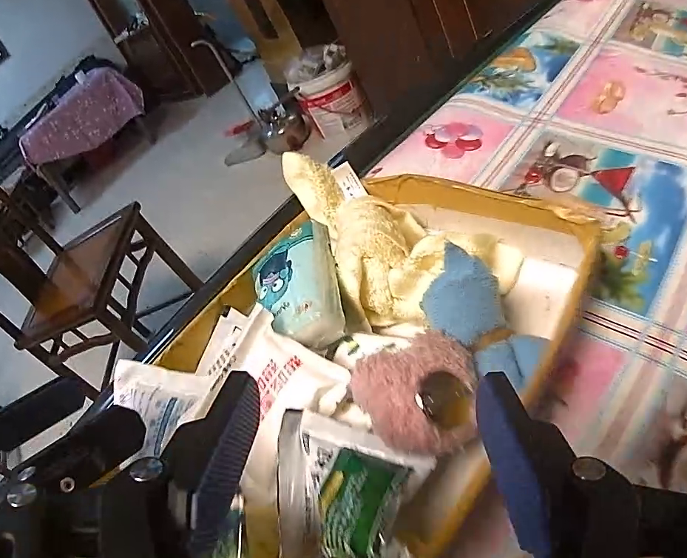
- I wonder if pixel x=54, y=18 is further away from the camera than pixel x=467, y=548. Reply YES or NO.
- YES
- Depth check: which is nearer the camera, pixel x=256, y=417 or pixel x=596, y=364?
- pixel x=256, y=417
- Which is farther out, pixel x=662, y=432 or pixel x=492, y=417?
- pixel x=662, y=432
